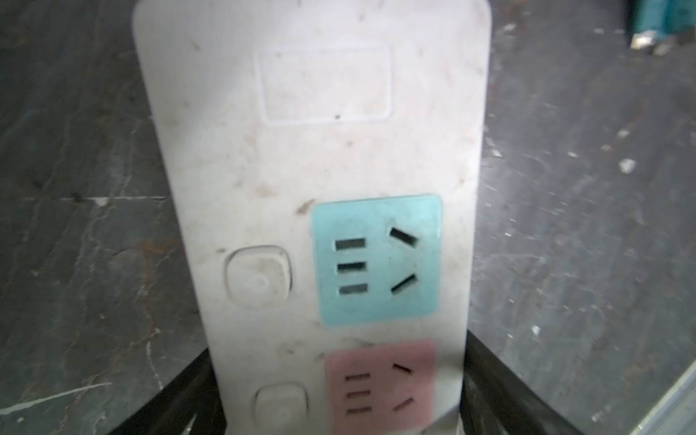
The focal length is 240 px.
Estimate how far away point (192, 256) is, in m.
0.061
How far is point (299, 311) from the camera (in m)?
0.067
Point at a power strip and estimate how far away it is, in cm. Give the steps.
Pixel: (312, 158)
Edge pixels: (177, 217), (475, 217)
Size in the image = 475 − 177 = 298 px
Physical size ≈ 7.6 cm
Distance from the camera = focal length × physical size / size in the image = 240 × 7.6 / 298 = 6.1 cm
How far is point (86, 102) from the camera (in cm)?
8.8
